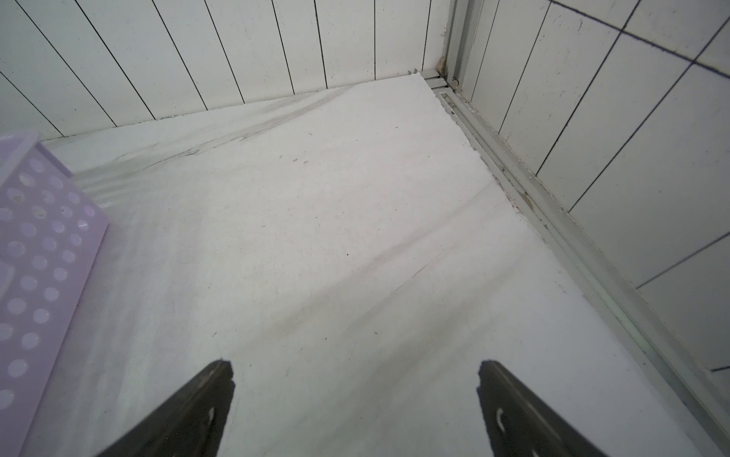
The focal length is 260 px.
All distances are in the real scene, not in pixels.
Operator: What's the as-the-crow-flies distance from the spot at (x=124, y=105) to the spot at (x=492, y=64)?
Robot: 52 cm
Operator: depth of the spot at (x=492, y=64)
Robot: 34 cm
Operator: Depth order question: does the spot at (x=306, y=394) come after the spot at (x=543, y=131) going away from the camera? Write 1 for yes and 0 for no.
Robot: 0
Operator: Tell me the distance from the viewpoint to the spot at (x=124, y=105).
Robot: 37 cm
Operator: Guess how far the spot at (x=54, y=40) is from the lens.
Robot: 31 cm
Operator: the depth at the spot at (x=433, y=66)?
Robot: 42 cm
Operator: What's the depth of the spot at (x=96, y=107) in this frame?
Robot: 37 cm
